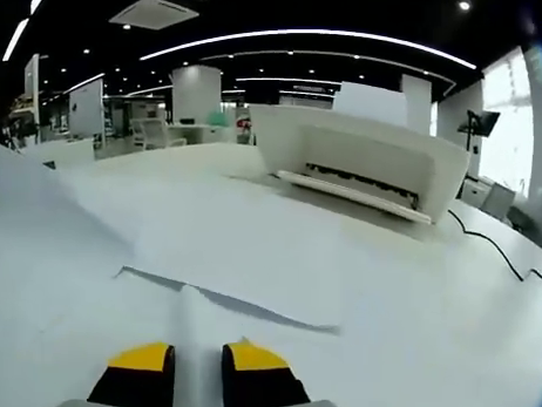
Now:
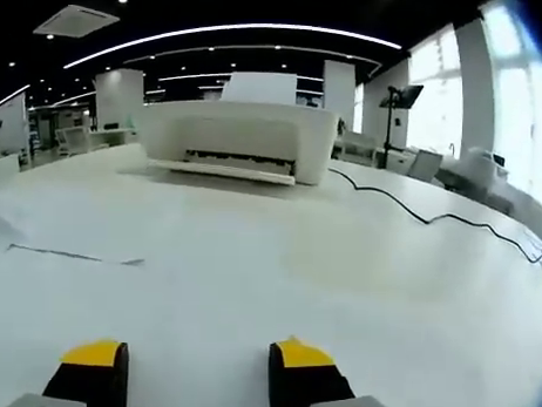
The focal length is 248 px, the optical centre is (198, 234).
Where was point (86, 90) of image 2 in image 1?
[162, 84]
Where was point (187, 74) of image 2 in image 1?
[264, 76]
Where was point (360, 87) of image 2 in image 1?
[435, 105]
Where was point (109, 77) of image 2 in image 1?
[186, 73]
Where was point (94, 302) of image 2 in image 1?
hidden
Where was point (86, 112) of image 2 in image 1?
[161, 104]
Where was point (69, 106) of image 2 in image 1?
[144, 97]
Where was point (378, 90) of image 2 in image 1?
[453, 112]
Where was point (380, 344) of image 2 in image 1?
out of view
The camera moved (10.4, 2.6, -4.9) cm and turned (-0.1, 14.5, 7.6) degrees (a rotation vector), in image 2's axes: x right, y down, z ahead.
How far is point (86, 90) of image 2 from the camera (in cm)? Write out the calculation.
In image 1: (162, 84)
Lens distortion: too large to triangulate
Estimated depth ~ 474.6 cm
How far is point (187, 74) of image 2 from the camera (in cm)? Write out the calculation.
In image 1: (264, 76)
Lens distortion: too large to triangulate
Estimated depth ~ 500.5 cm
